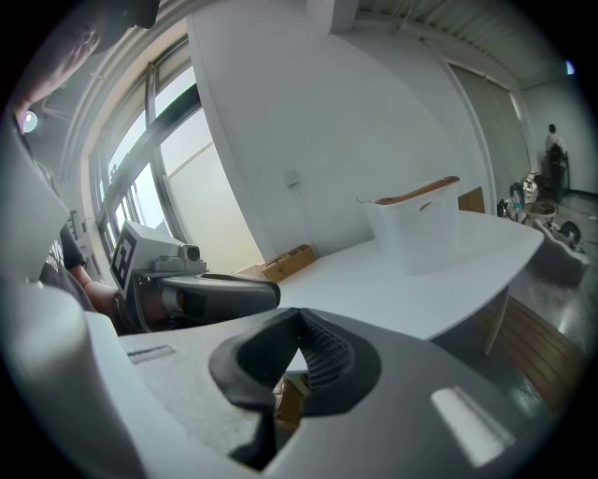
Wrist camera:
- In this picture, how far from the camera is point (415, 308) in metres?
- That's 0.275 meters.
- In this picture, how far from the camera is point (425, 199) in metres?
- That's 0.287 meters.
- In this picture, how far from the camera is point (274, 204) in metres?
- That's 0.860 meters.
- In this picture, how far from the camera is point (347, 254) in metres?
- That's 0.738 meters.
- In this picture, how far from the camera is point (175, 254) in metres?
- That's 0.134 meters.
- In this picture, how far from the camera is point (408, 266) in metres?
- That's 0.369 meters.
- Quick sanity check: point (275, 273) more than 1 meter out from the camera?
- No.
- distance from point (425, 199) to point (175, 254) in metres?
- Straight line: 0.512 meters.
